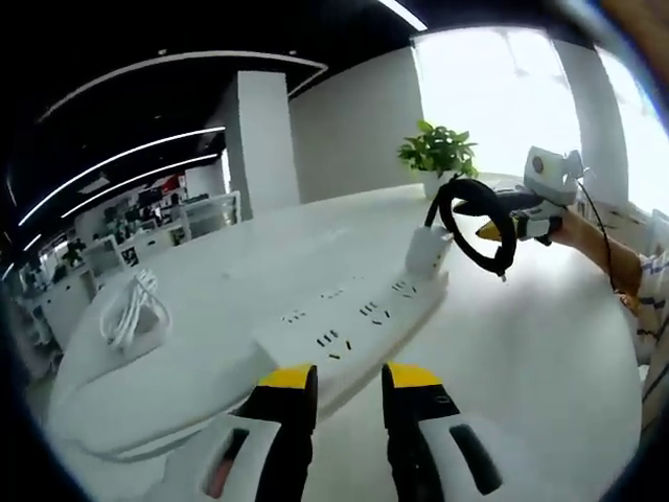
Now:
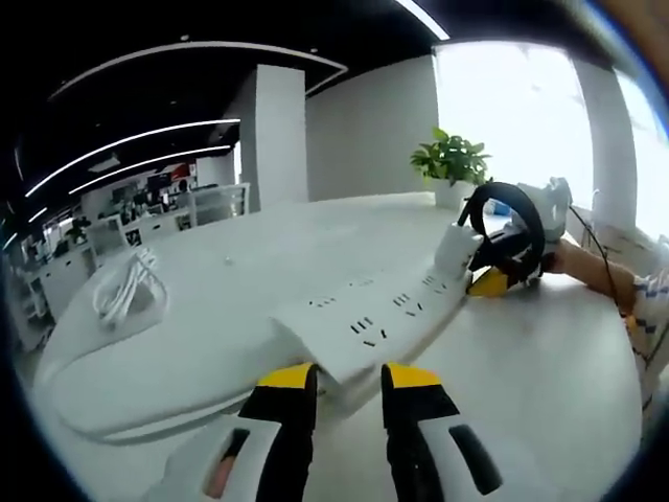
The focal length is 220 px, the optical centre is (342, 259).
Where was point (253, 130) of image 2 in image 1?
[239, 136]
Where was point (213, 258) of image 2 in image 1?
[208, 275]
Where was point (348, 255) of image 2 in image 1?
[333, 262]
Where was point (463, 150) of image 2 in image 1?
[449, 140]
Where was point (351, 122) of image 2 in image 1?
[336, 121]
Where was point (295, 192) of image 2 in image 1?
[285, 196]
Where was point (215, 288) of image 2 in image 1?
[211, 305]
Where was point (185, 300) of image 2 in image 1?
[185, 319]
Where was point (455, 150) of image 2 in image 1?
[440, 140]
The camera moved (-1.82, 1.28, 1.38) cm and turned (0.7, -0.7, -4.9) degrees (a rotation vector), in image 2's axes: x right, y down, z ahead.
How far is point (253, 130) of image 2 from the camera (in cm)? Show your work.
Same point in image 1: (239, 136)
Lens distortion: too large to triangulate
Depth by eye ≈ 197.1 cm
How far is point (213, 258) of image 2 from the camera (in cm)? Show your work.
Same point in image 1: (208, 275)
Lens distortion: too large to triangulate
Depth by eye ≈ 30.7 cm
